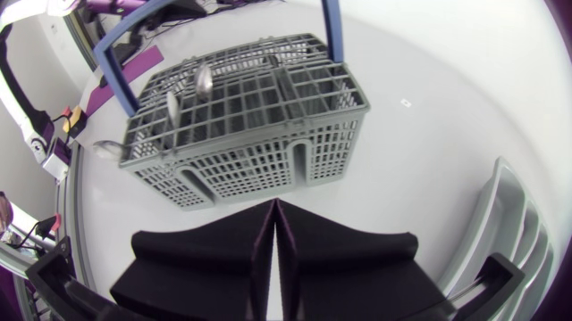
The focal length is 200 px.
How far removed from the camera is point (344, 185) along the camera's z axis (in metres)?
0.234

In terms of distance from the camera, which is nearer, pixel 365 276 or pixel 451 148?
pixel 365 276

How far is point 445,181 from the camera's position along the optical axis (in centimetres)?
21.1

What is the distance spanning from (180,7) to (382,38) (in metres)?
0.497

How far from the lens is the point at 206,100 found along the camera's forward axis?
0.559 feet

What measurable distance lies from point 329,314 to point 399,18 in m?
0.649

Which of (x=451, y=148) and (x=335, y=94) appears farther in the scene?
(x=451, y=148)

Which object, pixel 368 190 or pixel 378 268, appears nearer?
pixel 378 268

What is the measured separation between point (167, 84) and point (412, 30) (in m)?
0.597

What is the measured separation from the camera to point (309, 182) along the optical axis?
9.06 inches

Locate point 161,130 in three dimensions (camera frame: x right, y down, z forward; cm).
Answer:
(-11.0, -1.9, 16.9)

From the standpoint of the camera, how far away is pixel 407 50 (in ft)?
1.336

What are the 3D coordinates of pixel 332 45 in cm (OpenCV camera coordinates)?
(5.2, -10.0, 17.1)

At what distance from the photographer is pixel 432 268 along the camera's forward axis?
0.505 ft

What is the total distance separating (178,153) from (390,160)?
249 mm

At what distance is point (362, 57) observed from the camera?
0.390 meters

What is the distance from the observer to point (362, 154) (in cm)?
25.4

